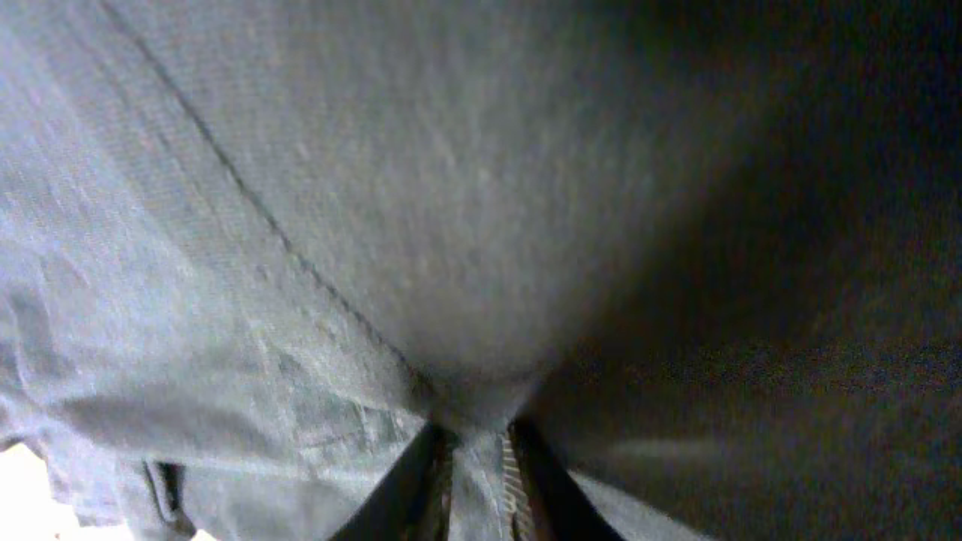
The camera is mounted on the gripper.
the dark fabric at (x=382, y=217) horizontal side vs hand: left
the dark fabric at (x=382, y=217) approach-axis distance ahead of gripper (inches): 0.6
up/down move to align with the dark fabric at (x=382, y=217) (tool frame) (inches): 1.6 up
